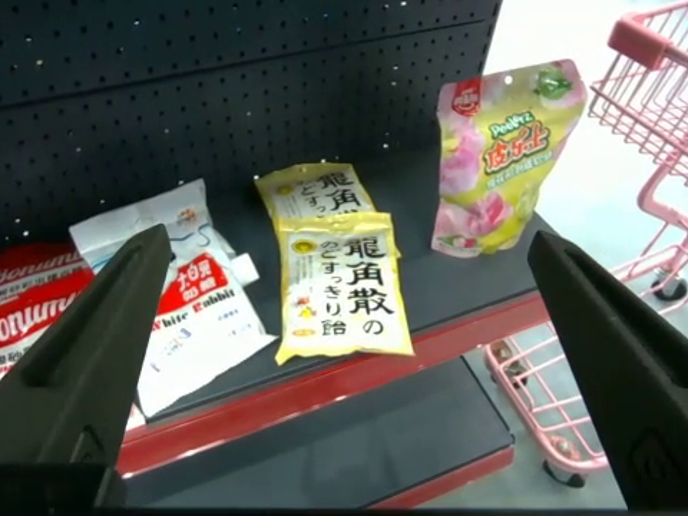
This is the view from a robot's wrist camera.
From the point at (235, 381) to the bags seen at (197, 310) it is 3 in.
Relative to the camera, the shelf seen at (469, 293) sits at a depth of 21 in.
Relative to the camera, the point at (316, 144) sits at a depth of 25 in.
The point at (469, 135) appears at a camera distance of 18 in.
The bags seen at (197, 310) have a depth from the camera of 18 in.
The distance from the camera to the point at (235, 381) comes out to 17 in.
